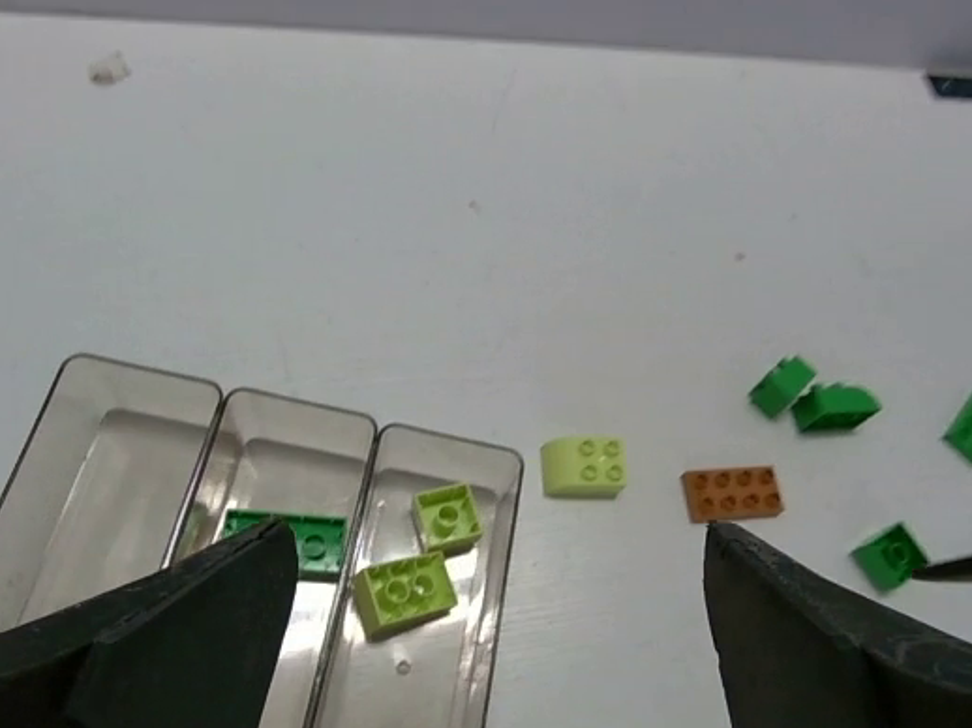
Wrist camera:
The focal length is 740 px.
Question: In a left-right flipped copy of this image, is the green square brick located at (443, 513) to the right or left of the gripper?
Answer: right

Question: Suppose a calibration error shifted a marker from the green square brick located at (443, 513) to the dark green lego located at (888, 560). In which direction is the shift, right or left?
Answer: right

